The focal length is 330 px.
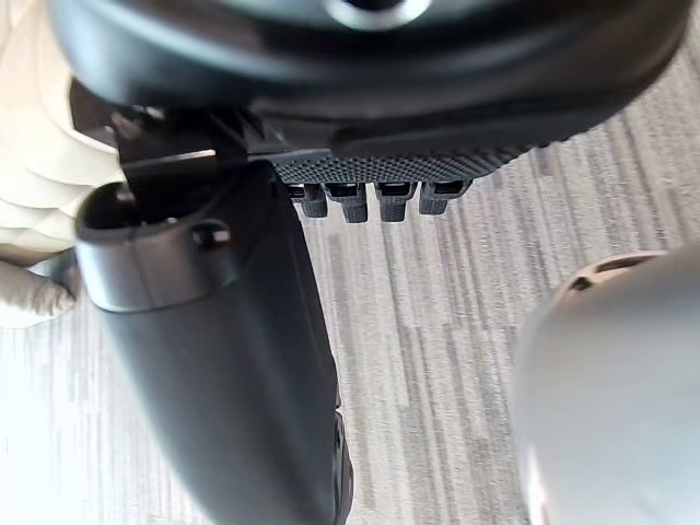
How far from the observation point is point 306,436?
0.066 meters

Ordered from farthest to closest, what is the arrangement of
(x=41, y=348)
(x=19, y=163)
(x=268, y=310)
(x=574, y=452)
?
(x=41, y=348), (x=19, y=163), (x=574, y=452), (x=268, y=310)

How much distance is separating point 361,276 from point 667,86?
631mm

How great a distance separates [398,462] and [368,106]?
2.423ft

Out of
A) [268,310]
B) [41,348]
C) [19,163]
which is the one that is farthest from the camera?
[41,348]

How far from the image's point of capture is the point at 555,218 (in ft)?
1.916

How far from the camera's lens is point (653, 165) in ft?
1.742

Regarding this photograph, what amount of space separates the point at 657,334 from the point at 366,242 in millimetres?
667

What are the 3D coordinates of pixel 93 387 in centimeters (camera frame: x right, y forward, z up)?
(-91.9, 113.8, -41.8)

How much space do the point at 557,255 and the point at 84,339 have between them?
1.508 metres

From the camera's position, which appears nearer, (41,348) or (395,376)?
(395,376)

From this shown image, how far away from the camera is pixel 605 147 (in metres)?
0.564

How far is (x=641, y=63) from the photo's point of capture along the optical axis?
4.6cm

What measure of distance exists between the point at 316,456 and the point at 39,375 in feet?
6.044

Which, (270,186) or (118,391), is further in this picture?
(118,391)

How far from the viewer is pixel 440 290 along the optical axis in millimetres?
659

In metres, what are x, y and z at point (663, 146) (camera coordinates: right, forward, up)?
(0.494, 0.528, 0.197)

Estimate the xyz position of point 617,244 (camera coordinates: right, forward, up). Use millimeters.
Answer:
(424, 540, 37)

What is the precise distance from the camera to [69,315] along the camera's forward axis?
49.96 inches

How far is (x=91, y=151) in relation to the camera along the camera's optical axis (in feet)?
2.471

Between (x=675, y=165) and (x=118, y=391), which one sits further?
(x=118, y=391)

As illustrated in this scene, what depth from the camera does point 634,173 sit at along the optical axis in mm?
541
